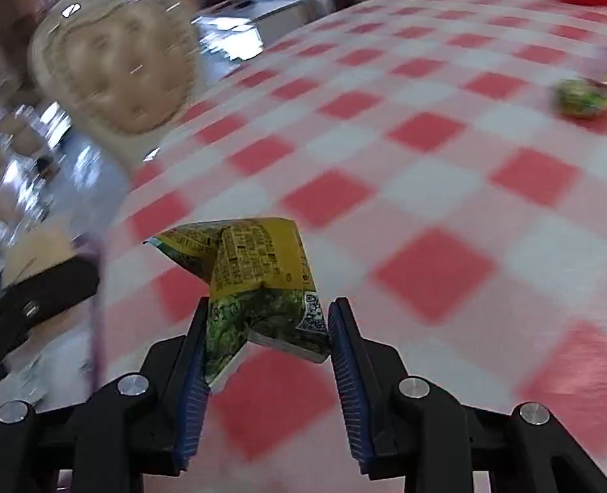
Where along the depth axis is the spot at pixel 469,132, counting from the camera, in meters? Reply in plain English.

Measured from the camera, the spot at pixel 469,132 is 0.316 meters away.

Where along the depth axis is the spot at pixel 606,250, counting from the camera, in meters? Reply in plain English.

Measured from the camera, the spot at pixel 606,250 is 0.192 meters away.

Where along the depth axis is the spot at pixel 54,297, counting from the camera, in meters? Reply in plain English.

Measured from the camera, the spot at pixel 54,297 is 0.135 meters away.

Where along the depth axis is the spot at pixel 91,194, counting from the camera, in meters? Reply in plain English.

Measured from the camera, the spot at pixel 91,194 is 2.424 meters away.

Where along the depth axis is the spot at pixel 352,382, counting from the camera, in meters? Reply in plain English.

Measured from the camera, the spot at pixel 352,382 is 0.086 meters away.

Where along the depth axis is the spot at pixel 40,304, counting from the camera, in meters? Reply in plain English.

Measured from the camera, the spot at pixel 40,304 is 0.128 meters away.

